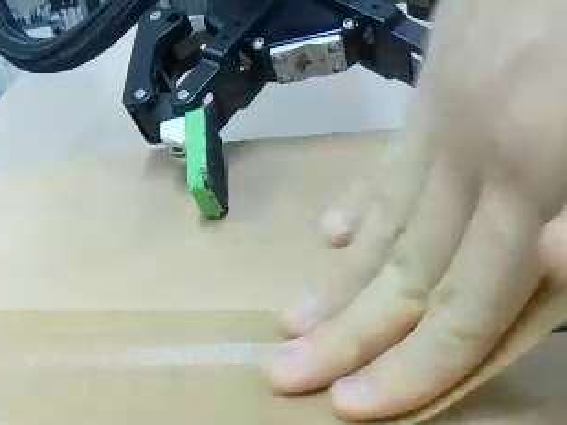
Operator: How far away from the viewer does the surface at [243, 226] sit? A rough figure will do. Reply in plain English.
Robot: The distance between the lens and the surface at [243, 226] is 10 in.
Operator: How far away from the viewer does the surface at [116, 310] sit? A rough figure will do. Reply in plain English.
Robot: The distance between the lens and the surface at [116, 310] is 8 in.
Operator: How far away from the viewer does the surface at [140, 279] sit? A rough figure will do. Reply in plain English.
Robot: The distance between the lens and the surface at [140, 279] is 9 in.
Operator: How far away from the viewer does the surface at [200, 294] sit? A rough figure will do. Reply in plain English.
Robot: The distance between the lens and the surface at [200, 294] is 8 in.
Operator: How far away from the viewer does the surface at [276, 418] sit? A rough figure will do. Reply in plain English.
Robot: The distance between the lens and the surface at [276, 418] is 6 in.
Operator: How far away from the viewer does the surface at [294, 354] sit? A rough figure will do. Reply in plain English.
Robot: The distance between the lens and the surface at [294, 354] is 7 in.
